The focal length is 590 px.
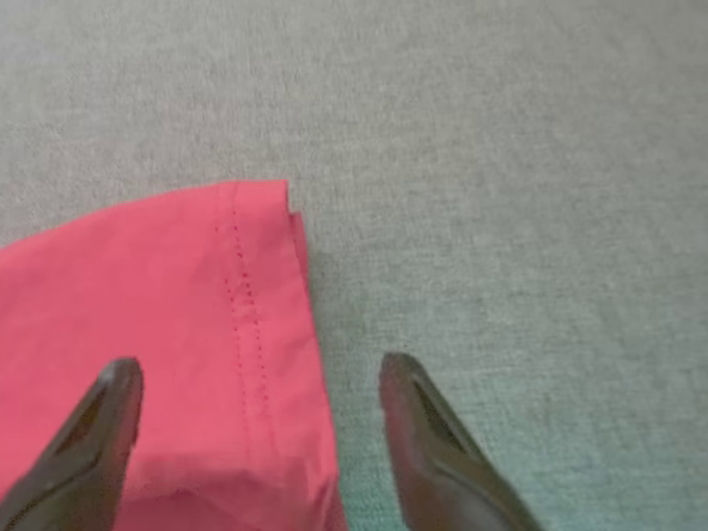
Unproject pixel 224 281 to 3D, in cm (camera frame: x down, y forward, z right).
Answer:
(0.4, 13.6, -3.0)

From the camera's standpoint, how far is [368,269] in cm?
15.9

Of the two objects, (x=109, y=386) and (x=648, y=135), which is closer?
(x=109, y=386)

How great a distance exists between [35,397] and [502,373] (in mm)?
110

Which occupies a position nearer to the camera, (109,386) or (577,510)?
(109,386)

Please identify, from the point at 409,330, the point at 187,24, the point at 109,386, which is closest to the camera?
the point at 109,386

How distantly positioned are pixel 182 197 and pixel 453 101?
9.5cm

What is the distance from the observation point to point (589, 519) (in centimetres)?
12.5

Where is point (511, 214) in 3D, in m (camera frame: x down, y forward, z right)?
(-0.013, 0.169, 0.041)

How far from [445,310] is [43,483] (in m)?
0.10

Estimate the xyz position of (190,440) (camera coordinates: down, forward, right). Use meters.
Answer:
(0.036, 0.116, -0.034)

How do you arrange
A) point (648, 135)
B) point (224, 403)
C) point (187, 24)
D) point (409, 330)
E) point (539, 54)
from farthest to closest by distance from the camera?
point (187, 24), point (539, 54), point (648, 135), point (409, 330), point (224, 403)

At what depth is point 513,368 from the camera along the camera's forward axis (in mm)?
143

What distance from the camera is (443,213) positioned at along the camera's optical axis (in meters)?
0.17

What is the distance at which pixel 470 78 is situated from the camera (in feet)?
0.67

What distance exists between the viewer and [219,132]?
191mm

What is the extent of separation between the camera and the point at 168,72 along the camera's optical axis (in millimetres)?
212

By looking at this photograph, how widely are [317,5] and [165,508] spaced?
19.3cm

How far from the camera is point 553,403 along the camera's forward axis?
13.9 cm

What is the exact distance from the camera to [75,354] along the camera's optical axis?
0.13 metres

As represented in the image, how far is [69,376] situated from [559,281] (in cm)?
12.2

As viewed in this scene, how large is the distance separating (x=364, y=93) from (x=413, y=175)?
0.04m

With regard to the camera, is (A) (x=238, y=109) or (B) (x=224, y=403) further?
(A) (x=238, y=109)
